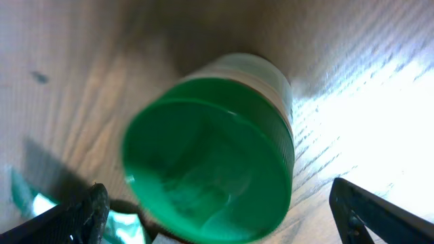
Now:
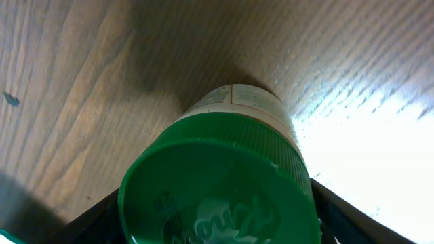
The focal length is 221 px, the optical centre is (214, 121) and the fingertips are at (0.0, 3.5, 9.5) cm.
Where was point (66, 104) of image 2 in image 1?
[90, 79]
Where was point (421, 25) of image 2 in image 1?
out of view
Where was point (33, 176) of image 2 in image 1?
[66, 149]
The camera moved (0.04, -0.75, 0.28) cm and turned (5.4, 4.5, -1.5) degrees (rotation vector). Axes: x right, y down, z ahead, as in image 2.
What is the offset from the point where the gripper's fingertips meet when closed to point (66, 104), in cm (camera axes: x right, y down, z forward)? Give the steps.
In image 1: (90, 79)
Lens distortion: small, but the parallax is too slight for a reliable depth
Depth ~ 17.6 cm
Right of the camera ~ -12.0 cm
Down from the camera ~ -1.4 cm
From the fingertips = (right, down, depth) - fingertips = (-12.0, -1.4, 17.6) - (0.0, 3.5, 9.5) = (-12.0, -4.9, 8.1) cm
If I closed now, would that point be between the fingertips? no
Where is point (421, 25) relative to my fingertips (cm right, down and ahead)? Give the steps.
In image 1: out of view, so can't triangulate
Depth ~ 10.5 cm
Right of the camera = (x - centre x) * depth / focal length = (421 - 214) * 10.5 / 221 = 9.8 cm
Down from the camera = (y - centre y) * depth / focal length = (25 - 121) * 10.5 / 221 = -4.6 cm
From the fingertips = (right, down, depth) - fingertips = (9.8, -4.6, 10.5) - (0.0, 3.5, 9.5) = (9.8, -8.1, 1.0) cm
If I closed now, would that point be between the fingertips? no
